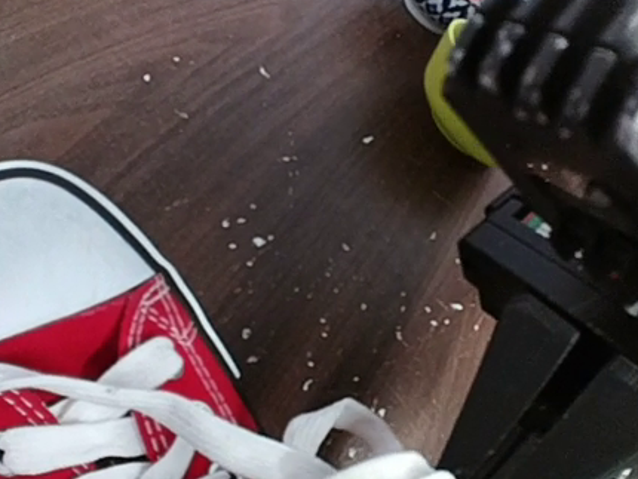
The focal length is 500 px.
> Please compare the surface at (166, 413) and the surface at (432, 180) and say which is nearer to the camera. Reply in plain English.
Of the surface at (166, 413) and the surface at (432, 180), the shallower in depth is the surface at (166, 413).
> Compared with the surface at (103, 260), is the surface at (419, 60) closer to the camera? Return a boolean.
False
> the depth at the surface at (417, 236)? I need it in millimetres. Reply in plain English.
The distance from the camera to the surface at (417, 236) is 260mm.
